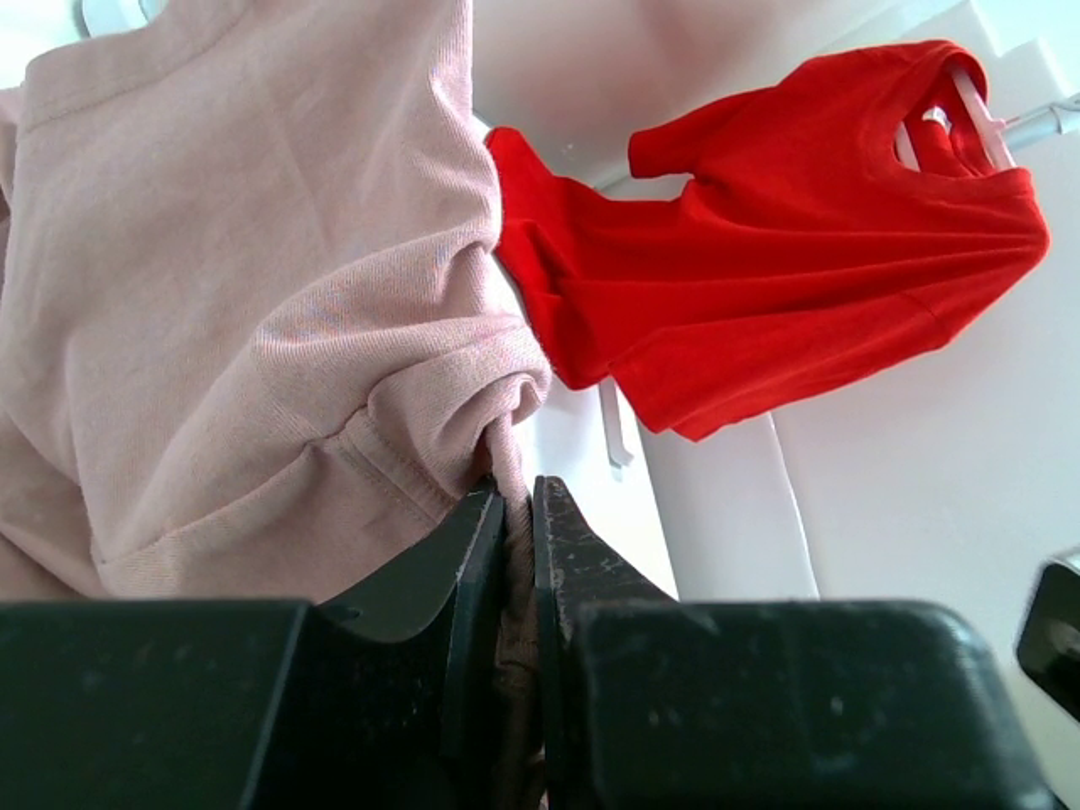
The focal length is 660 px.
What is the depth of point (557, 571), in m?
0.089
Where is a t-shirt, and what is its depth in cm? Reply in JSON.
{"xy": [812, 262], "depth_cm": 53.5}
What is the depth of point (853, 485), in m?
0.725
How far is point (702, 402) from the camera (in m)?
0.521
